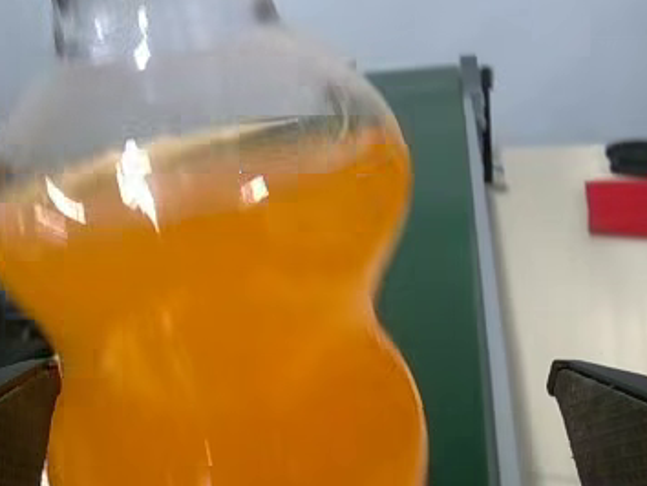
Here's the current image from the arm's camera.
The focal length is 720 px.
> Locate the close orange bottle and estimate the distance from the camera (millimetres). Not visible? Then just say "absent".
(212, 373), 93 mm
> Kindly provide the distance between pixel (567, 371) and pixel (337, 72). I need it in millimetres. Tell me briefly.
The estimated distance from pixel (337, 72) to pixel (567, 371) is 52 mm.
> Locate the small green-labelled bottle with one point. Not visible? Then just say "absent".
absent
